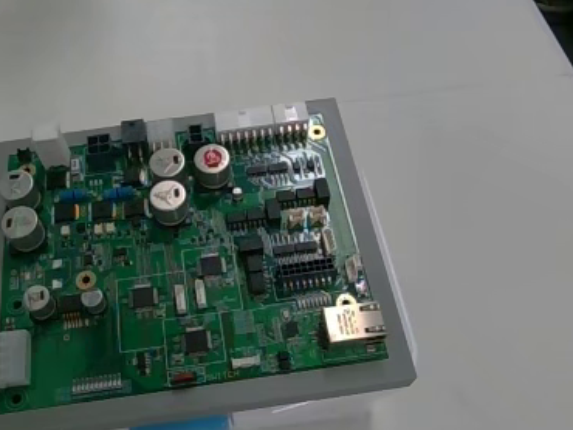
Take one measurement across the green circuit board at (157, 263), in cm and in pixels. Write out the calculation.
Real size ≈ 16.9 cm
Endpoints: (3, 279), (357, 244)
Apparent size = √((357 - 3)² + (279 - 244)²) = 356 px
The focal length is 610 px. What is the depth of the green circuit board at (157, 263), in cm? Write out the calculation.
Distance from the camera = focal length · real size / apparent size = 610 · 16.9 / 356 = 29.0 cm
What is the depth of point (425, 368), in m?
0.402
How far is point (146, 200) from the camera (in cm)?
30.6
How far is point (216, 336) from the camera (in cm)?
27.2
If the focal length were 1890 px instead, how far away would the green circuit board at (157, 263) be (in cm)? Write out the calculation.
Distance from the camera = focal length · real size / apparent size = 1890 · 16.9 / 356 = 89.7 cm
